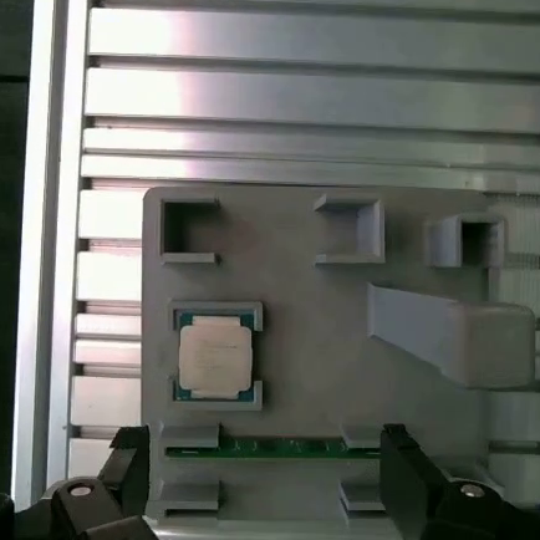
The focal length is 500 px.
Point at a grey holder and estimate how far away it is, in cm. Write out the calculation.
Location: (480, 344)
Endpoints: (444, 375), (455, 301)
Apparent size = √((455 - 444)² + (375 - 301)²) = 75 px
Actual size ≈ 2.7 cm
Depth = focal length · actual size / apparent size = 500 · 2.7 / 75 = 18.0 cm
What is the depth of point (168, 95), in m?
0.319
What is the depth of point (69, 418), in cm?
31.6
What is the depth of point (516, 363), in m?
0.169
